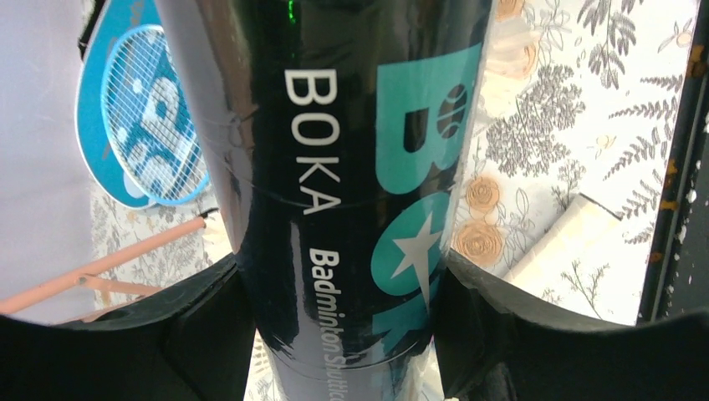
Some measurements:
Question: Of the two, pixel (223, 347) and pixel (650, 279), which is closest to the camera?
(1) pixel (650, 279)
(2) pixel (223, 347)
Answer: 2

Question: Taking 91 centimeters as the threshold, is pixel (5, 206) beyond it from the camera?
(1) No
(2) Yes
Answer: 1

Question: Let me check the distance from pixel (502, 299) to pixel (650, 279).
(1) 14 centimeters
(2) 23 centimeters
Answer: 2

Question: hey which is further back, pixel (117, 55) or pixel (502, 299)
(1) pixel (502, 299)
(2) pixel (117, 55)
Answer: 2

Question: Pixel (347, 189) vs pixel (495, 152): is the first one nearer the camera?
(1) No
(2) Yes
Answer: 2

Question: how far between pixel (495, 152) and pixel (223, 347)
(1) 25 centimeters
(2) 17 centimeters
(3) 37 centimeters
Answer: 1

Question: How much distance lies between pixel (347, 189) and pixel (117, 55), point to point?
(1) 54 centimeters
(2) 94 centimeters
Answer: 1

